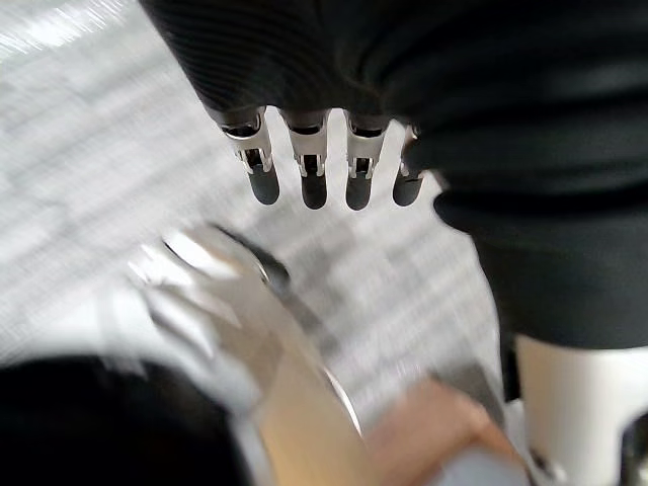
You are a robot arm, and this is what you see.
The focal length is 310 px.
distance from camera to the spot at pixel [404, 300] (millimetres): 623
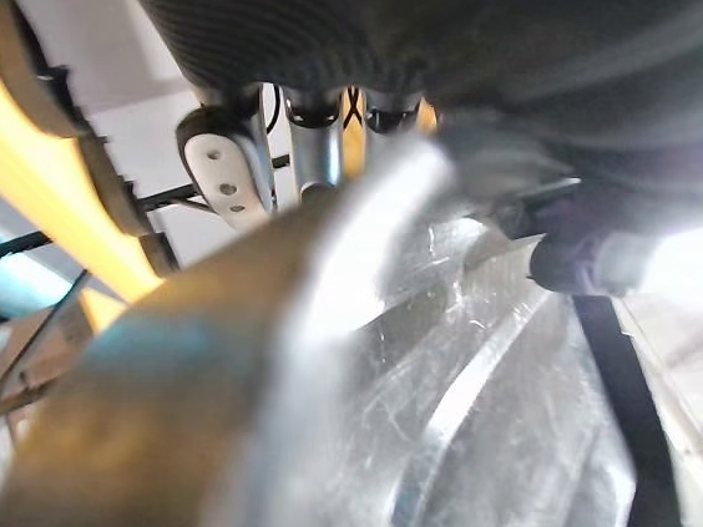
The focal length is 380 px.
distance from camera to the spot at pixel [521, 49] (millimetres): 53
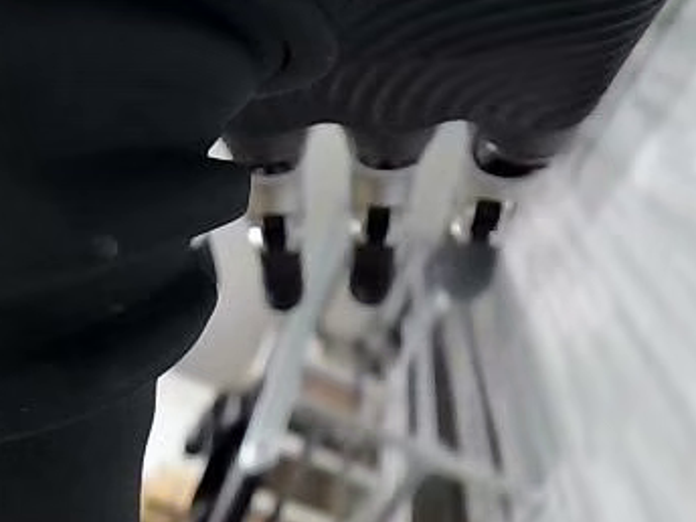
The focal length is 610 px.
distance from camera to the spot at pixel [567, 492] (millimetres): 1304
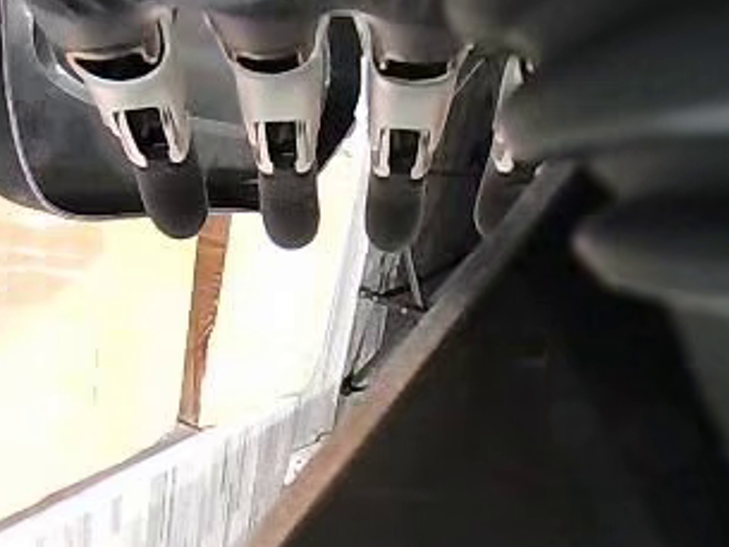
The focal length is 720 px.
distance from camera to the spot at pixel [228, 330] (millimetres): 472
